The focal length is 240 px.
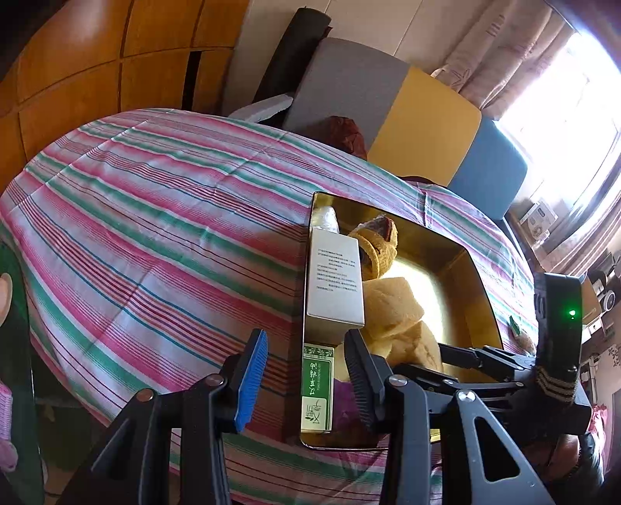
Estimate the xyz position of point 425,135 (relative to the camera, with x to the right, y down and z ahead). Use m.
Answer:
(0.490, -0.552, 0.767)

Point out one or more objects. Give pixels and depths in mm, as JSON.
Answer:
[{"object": "held sponge", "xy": [419, 349], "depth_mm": 183}, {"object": "striped cloth", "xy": [155, 241], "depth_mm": 234}]

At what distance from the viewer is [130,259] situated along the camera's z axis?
20.9 centimetres

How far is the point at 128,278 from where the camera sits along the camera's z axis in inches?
7.73

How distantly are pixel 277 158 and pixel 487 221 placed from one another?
1.854ft

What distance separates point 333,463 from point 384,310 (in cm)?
15.1

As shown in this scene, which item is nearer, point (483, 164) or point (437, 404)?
point (437, 404)

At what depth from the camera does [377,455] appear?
16.4cm

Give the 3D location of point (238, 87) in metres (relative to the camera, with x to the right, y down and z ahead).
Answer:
(-0.376, -1.029, 1.014)

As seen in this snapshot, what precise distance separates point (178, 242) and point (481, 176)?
1146 millimetres

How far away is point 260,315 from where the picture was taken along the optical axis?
22.5 cm

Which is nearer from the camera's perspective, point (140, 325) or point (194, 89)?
point (140, 325)

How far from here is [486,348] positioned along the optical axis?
0.609 ft

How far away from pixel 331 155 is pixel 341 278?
0.361 meters

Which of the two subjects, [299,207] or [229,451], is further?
[299,207]

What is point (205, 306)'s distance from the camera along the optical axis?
211 mm

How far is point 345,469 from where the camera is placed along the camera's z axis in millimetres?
152

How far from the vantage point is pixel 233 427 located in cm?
6.3
